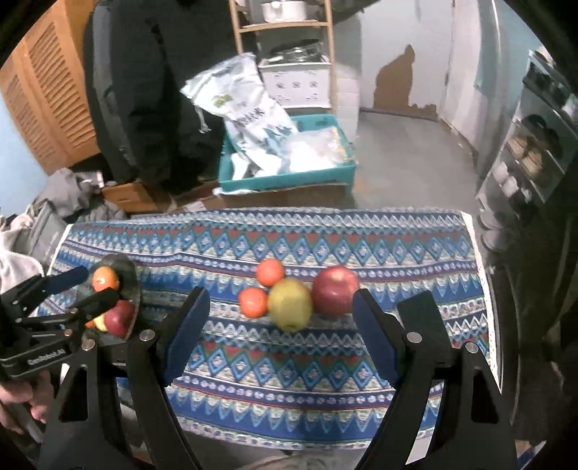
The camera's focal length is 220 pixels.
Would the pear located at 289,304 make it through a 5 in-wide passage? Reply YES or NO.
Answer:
YES
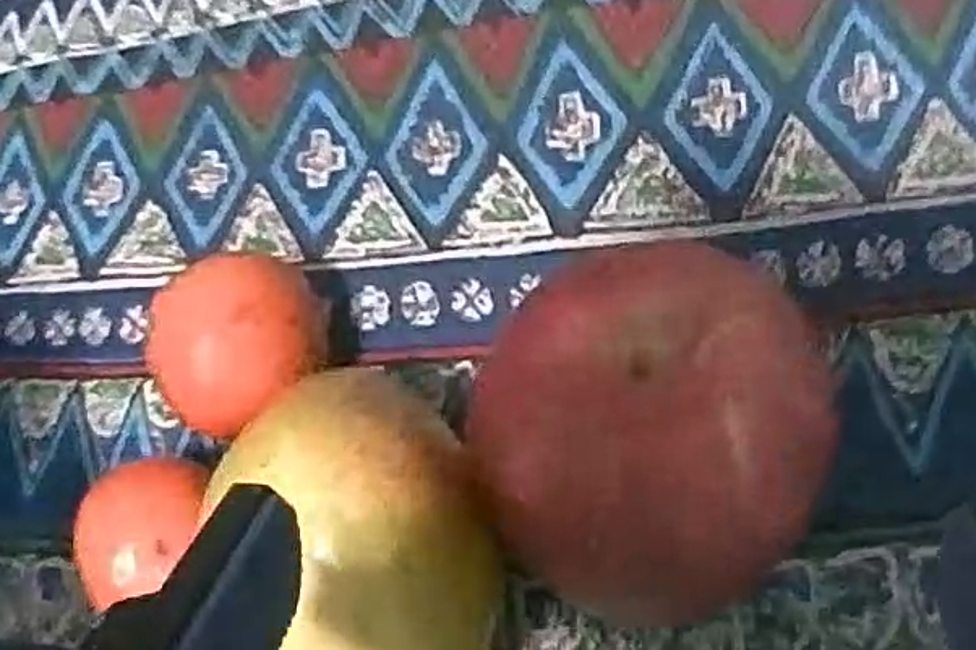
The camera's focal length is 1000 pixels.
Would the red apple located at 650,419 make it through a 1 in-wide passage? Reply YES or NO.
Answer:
NO
